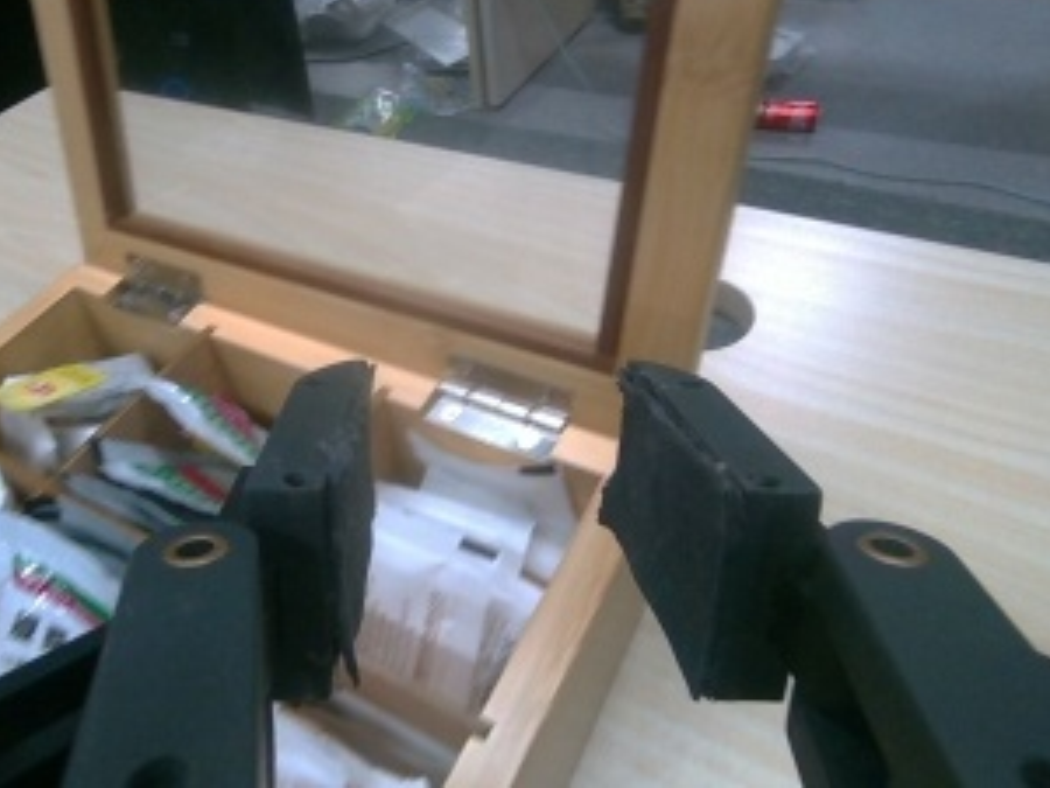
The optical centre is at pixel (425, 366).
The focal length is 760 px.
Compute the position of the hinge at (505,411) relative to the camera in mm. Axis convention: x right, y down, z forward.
(22, 12, 211)
